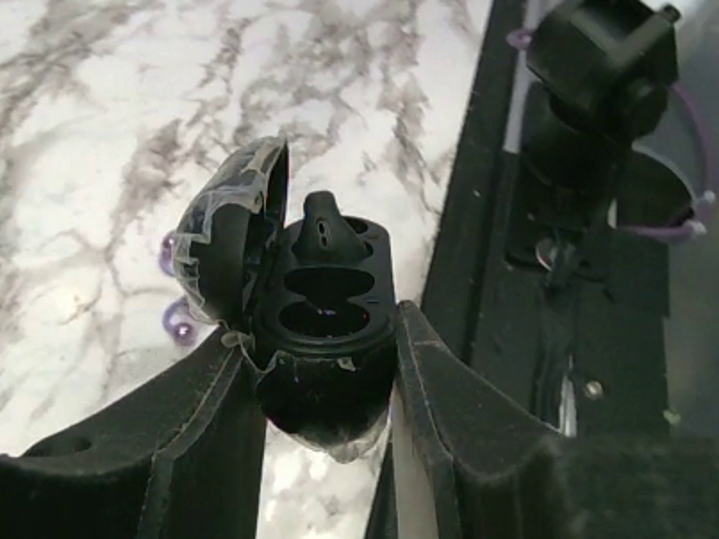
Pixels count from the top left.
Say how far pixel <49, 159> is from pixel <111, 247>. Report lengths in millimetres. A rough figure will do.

92 millimeters

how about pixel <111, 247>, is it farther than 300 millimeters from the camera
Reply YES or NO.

YES

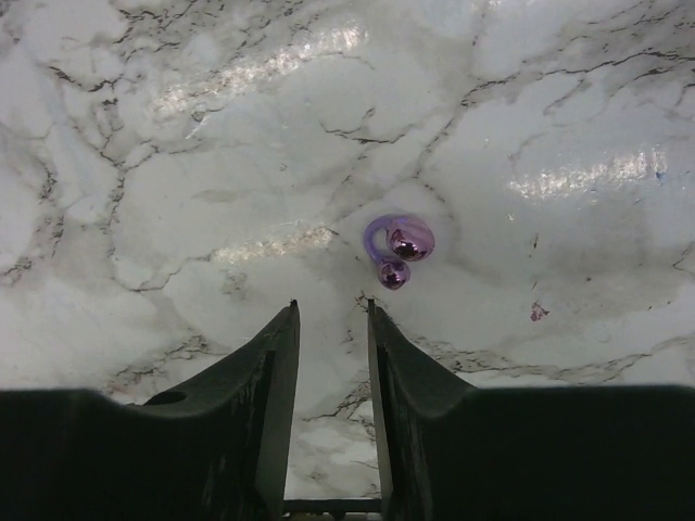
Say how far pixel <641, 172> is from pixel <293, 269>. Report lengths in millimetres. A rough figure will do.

134 millimeters

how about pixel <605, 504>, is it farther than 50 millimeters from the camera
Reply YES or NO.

NO

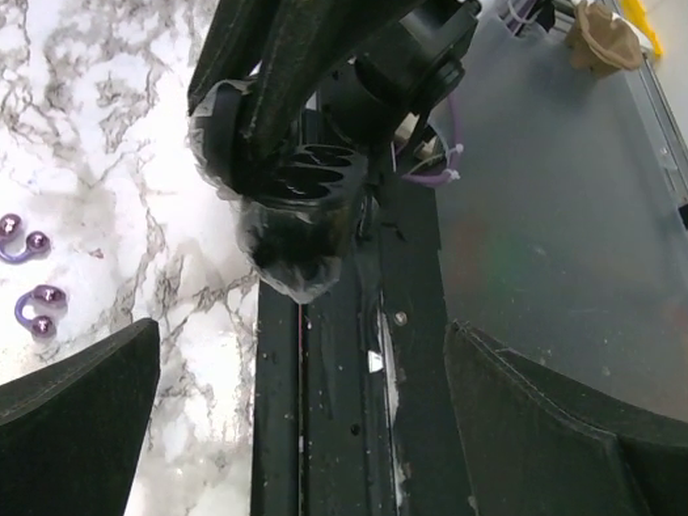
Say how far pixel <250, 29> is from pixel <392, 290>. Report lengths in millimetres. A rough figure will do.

315 millimeters

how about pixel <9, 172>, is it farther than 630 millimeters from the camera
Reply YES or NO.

NO

